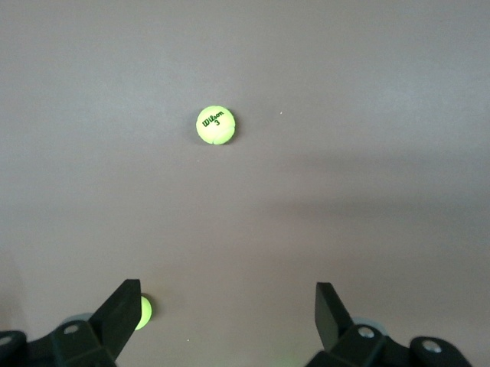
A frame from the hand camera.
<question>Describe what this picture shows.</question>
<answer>Two bright yellow-green tennis balls sit on a plain grey surface, one of them partly hidden behind a black gripper finger at the bottom of the view.</answer>
<question>Check whether the ball located at x=215, y=125 measures more than 2 inches from side to side. Answer yes or no.</question>
<answer>Yes</answer>
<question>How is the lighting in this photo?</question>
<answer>Soft and fairly even, with faint shadows</answer>
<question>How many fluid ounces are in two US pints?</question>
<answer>There are 32 US fluid ounces in two US pints.</answer>
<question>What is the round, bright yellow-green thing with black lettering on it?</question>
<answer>It is a Wilson tennis ball.</answer>
